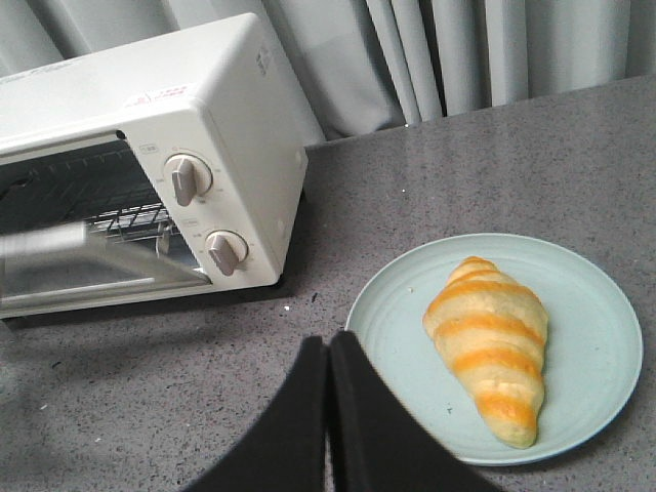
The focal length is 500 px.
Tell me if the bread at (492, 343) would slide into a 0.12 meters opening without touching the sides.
yes

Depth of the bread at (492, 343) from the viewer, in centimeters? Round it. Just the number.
33

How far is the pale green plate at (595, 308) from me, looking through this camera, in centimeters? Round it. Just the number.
37

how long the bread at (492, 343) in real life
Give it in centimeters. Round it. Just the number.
12

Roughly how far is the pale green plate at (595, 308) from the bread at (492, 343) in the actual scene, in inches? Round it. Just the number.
4

